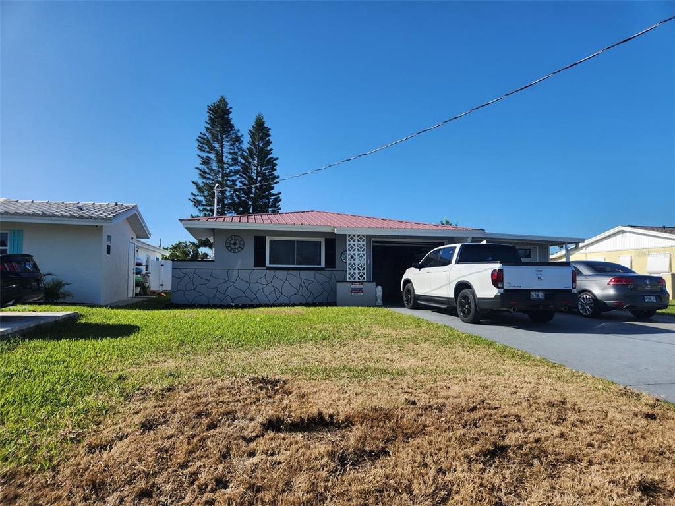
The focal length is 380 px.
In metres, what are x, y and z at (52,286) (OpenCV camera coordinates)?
(-8.92, 1.06, 12.03)

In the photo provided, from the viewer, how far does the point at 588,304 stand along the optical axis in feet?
34.1

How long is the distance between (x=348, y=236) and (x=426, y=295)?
162 inches

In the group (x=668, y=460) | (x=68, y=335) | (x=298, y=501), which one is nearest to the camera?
(x=298, y=501)

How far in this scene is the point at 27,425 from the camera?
279 cm

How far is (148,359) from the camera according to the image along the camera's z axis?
468 centimetres

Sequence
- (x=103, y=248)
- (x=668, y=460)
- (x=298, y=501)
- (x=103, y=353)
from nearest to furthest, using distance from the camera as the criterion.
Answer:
(x=298, y=501) < (x=668, y=460) < (x=103, y=353) < (x=103, y=248)

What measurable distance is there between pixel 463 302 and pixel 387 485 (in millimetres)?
6992

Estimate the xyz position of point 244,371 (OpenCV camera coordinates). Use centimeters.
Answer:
(-103, 132, 428)

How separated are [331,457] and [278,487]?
1.51 feet

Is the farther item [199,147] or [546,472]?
[199,147]

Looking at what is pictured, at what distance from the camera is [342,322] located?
8.18 m

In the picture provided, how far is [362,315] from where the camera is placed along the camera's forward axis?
9453mm

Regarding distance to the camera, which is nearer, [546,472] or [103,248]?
[546,472]

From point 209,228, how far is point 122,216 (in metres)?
2.97

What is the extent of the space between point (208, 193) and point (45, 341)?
94.7ft

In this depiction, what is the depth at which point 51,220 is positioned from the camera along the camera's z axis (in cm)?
1191

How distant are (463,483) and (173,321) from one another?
22.7 ft

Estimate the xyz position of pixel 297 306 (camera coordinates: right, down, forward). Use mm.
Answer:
(-1261, 1698, 12156)

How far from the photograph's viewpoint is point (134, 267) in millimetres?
17719

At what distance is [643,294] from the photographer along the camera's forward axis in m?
9.71

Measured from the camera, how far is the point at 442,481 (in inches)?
91.7
